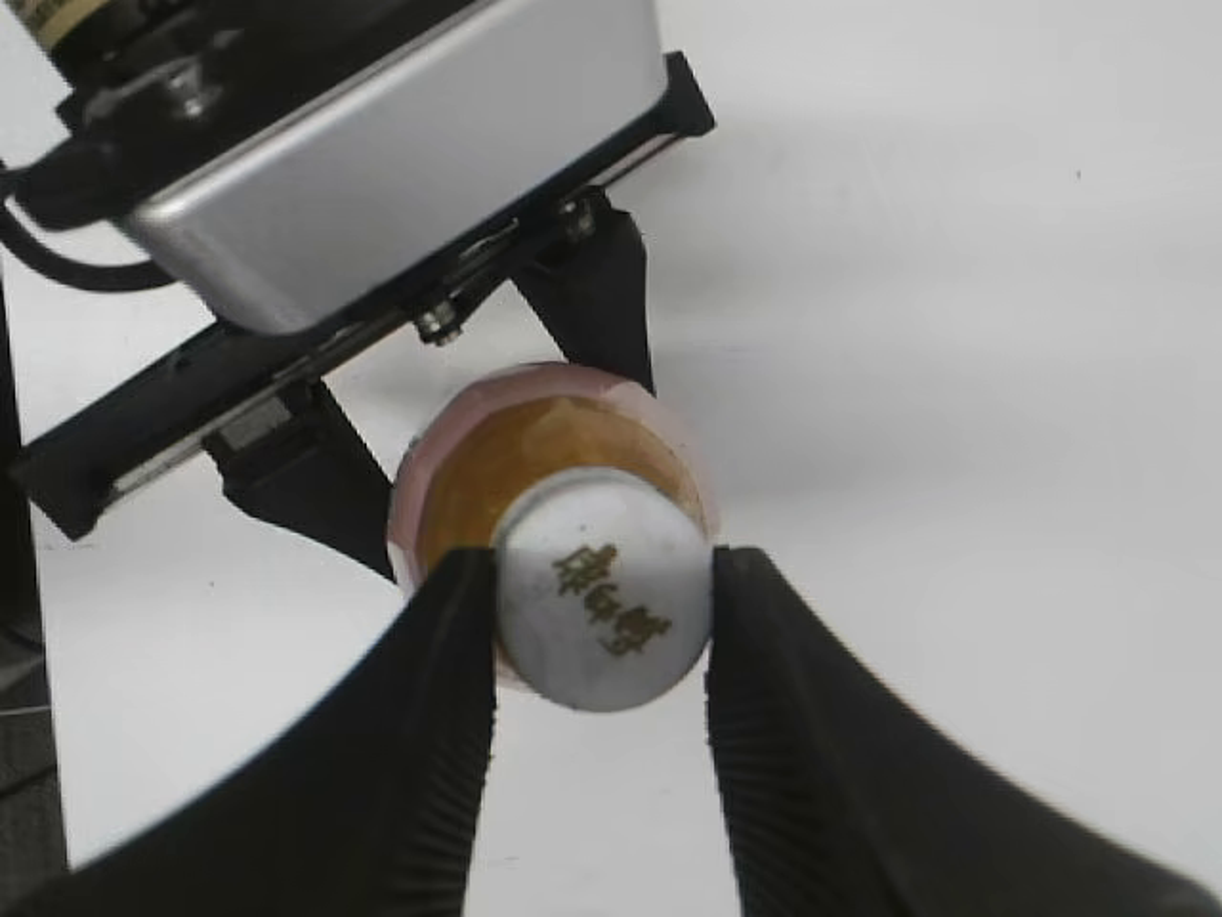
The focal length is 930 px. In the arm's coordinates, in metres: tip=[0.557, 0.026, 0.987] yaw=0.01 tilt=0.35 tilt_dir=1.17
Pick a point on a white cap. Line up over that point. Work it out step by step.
White cap: pixel (604, 568)
Where the gripper would land: (606, 619)
Error right in the picture: about 0.000 m
Error up in the picture: about 0.007 m
Picture right, in the arm's axes = (cos(yaw), sin(yaw)) = (cos(0.01), sin(0.01)) = (1.000, 0.010)
Picture up, in the arm's axes = (-sin(yaw), cos(yaw)) = (-0.010, 1.000)
Move = error right * picture right + error up * picture up = 0.000 * (1.000, 0.010) + 0.007 * (-0.010, 1.000) = (0.000, 0.007) m
New position = tip + move = (0.557, 0.026) + (0.000, 0.007) = (0.557, 0.033) m
Distance to move = sqrt(0.000^2 + 0.007^2) = 0.007 m
Already lined up (within 0.02 m)? 0.007 < 0.02, so yes
